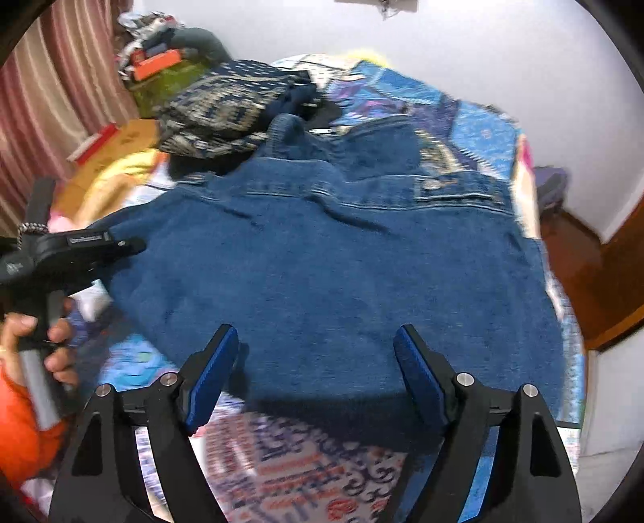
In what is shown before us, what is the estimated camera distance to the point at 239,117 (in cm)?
24.9

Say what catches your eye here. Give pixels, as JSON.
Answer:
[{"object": "dark blue denim jacket", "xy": [334, 262]}, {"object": "white wall", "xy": [503, 52]}]

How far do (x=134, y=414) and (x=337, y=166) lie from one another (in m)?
0.282

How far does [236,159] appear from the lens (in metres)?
0.289

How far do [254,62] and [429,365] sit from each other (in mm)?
559

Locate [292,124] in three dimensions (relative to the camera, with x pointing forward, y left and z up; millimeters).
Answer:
(242, 24, 159)

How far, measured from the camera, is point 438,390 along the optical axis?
0.222ft

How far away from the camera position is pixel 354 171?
0.254m

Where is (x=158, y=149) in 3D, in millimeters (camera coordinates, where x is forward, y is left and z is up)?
(297, 241, 184)

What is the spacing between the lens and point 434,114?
456 mm

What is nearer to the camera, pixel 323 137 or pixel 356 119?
pixel 323 137

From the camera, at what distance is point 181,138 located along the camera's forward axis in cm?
28.6

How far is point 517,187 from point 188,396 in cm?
72.5

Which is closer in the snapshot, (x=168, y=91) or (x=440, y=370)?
(x=440, y=370)

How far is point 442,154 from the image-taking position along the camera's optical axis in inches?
12.54

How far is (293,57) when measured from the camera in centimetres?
50.8

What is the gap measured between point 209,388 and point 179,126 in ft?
1.156

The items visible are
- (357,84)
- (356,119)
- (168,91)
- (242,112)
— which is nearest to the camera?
(242,112)
